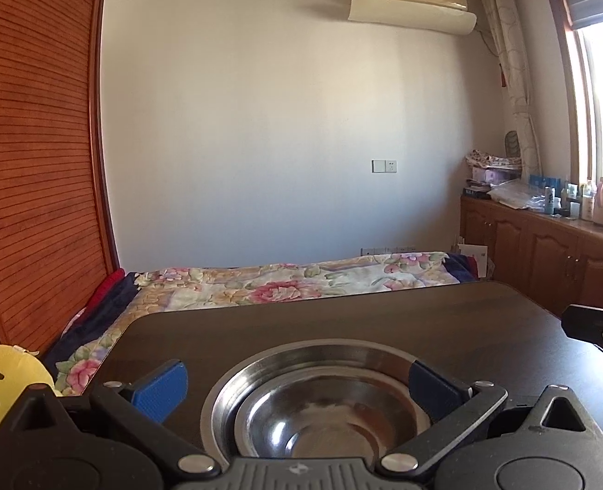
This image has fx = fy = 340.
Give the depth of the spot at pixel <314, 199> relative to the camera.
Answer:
7.3 feet
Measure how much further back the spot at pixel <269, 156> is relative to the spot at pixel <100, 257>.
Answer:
3.1 feet
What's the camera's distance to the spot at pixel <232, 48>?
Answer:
6.4 feet
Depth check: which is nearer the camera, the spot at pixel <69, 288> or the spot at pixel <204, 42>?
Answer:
the spot at pixel <69, 288>
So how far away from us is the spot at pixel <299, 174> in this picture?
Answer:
7.1 feet
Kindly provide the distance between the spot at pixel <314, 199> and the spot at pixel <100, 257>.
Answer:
4.5 feet
